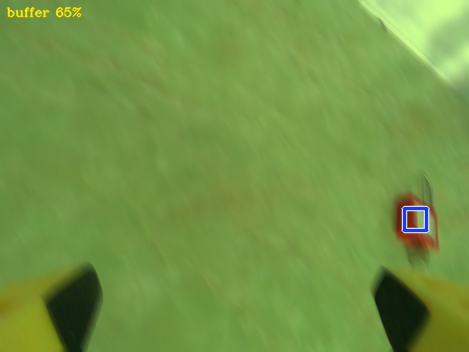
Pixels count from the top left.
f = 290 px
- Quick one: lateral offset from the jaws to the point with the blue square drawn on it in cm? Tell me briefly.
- Approximately 18.4 centimeters right.
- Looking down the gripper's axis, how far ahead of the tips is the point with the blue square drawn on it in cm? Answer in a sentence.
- It's 17.1 centimeters.
